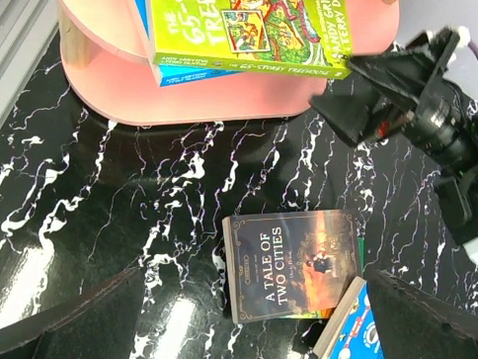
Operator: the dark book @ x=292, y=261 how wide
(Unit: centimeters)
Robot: 14.5 cm
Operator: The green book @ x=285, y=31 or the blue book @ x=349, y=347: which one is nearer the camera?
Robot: the green book
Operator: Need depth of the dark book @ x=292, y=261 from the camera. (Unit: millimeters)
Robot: 552 mm
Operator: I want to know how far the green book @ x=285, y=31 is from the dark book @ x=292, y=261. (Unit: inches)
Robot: 11.9 in
